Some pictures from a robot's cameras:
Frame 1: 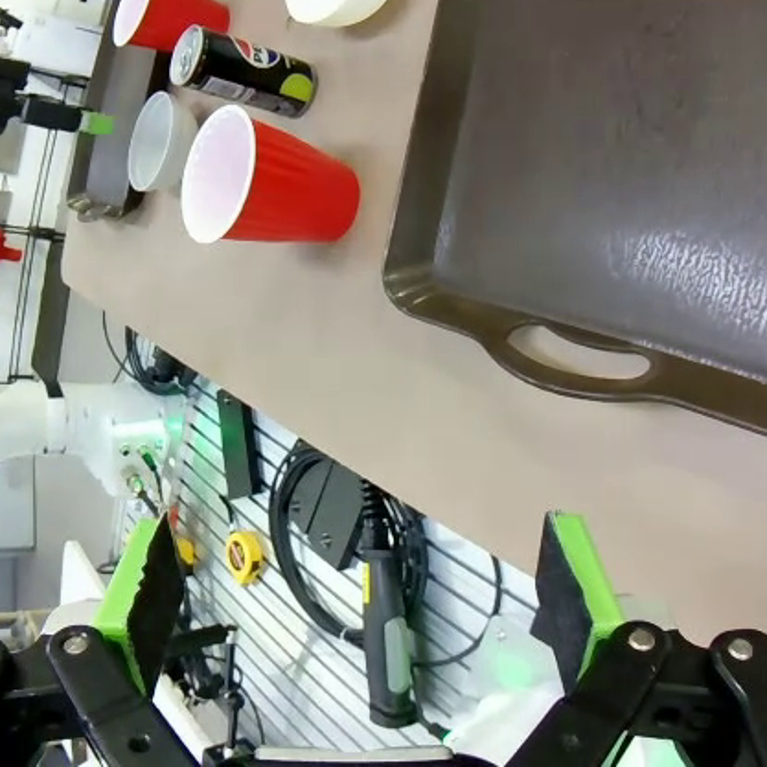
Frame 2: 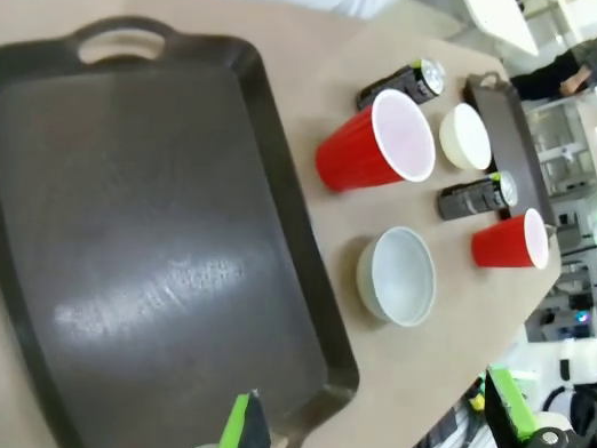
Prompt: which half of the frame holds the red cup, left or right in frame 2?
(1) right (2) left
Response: (1)

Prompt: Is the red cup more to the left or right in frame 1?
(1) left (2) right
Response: (1)

